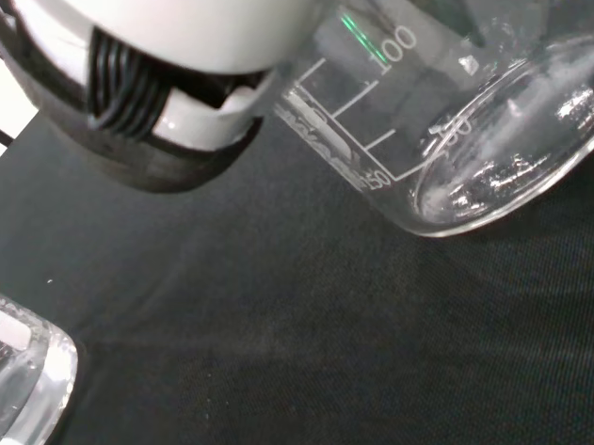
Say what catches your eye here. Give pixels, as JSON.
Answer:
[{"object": "held beaker", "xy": [450, 117]}]

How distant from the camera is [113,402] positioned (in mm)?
180

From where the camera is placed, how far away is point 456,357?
0.116 m

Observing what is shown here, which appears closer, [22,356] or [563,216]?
[563,216]

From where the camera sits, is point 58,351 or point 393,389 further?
point 58,351

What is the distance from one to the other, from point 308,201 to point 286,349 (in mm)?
55

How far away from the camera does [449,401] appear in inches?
4.34

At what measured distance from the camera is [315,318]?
5.83 inches

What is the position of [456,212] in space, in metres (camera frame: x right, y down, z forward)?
(0.038, -0.002, 0.137)

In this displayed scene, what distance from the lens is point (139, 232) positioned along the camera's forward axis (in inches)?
9.91

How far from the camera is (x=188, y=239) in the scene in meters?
0.220

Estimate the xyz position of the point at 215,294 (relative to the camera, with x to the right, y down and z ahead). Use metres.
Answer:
(-0.026, 0.023, 0.184)

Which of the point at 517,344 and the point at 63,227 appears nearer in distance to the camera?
the point at 517,344

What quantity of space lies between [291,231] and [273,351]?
0.044m

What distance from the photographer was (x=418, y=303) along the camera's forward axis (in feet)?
0.428

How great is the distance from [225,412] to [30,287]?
0.609 ft

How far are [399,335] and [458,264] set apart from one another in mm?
21

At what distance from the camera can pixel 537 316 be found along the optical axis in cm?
11.1
